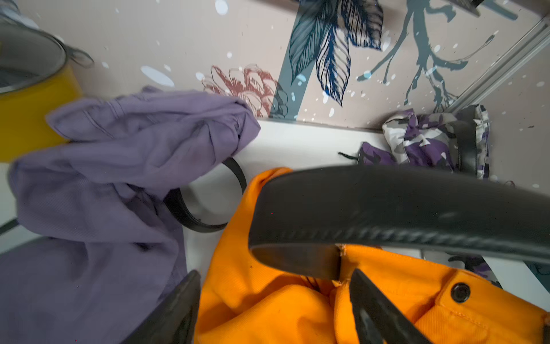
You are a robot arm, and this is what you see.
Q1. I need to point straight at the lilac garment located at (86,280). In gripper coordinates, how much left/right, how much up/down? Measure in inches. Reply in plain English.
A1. Move 8.1 inches left and 4.4 inches down.

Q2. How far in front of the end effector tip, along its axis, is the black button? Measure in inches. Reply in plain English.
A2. About 2.2 inches along the axis.

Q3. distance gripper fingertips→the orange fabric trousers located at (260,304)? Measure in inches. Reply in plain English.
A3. 5.2 inches, roughly.

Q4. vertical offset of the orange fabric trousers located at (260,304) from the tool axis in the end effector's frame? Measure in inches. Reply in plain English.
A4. You'd move 4.7 inches down.

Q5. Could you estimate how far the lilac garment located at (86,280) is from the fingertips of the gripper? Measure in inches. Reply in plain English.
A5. 9.7 inches.

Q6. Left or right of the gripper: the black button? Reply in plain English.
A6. Going by the photo, right.

